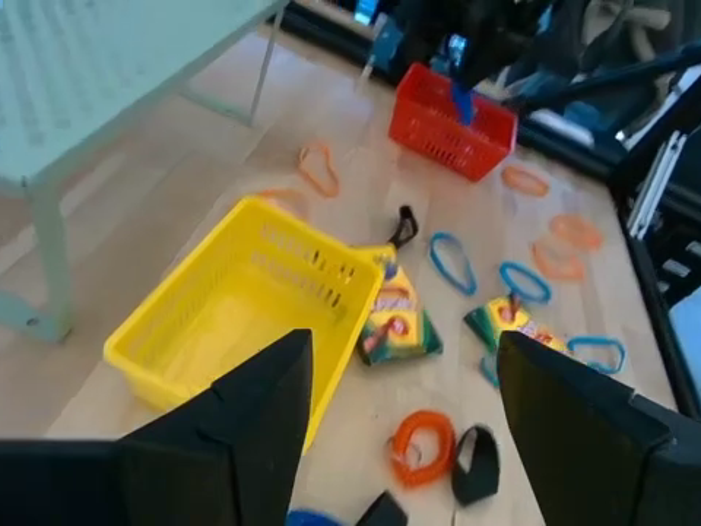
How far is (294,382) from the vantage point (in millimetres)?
86

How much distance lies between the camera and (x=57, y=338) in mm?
273

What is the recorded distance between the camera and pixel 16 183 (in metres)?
0.182

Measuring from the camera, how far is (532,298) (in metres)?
0.470

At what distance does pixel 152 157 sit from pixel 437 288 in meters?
0.276

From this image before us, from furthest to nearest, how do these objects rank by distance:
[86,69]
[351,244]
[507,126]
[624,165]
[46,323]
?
[624,165]
[507,126]
[351,244]
[46,323]
[86,69]

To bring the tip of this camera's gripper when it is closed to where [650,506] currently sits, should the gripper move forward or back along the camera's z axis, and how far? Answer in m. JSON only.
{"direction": "back", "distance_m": 0.052}

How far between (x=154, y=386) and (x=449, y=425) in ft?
0.640

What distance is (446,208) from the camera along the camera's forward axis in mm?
537

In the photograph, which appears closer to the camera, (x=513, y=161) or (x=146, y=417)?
(x=146, y=417)

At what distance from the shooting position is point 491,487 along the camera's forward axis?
30.5cm

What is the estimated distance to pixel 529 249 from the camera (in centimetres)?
54.1

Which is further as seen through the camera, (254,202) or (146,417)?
(254,202)

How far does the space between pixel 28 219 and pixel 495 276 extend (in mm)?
404

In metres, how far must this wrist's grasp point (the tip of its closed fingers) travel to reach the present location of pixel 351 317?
0.219

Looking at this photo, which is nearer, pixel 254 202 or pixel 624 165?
pixel 254 202

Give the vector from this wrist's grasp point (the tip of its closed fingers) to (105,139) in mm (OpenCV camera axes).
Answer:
(-125, -77, 111)

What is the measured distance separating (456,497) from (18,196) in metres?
0.286

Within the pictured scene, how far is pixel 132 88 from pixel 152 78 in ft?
0.052

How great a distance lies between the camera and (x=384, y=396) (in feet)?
1.071

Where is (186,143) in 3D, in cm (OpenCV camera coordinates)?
(-15.1, -10.9, 43.7)

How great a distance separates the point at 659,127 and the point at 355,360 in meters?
0.618

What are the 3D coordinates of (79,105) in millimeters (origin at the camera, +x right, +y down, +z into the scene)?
(-124, -72, 217)

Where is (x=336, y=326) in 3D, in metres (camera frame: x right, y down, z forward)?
(-0.010, 0.048, 0.357)

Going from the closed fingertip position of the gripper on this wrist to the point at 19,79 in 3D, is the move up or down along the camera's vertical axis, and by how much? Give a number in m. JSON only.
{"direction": "up", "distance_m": 0.104}

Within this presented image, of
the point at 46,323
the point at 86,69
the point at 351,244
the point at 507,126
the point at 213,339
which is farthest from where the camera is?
the point at 507,126

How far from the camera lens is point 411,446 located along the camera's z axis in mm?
311
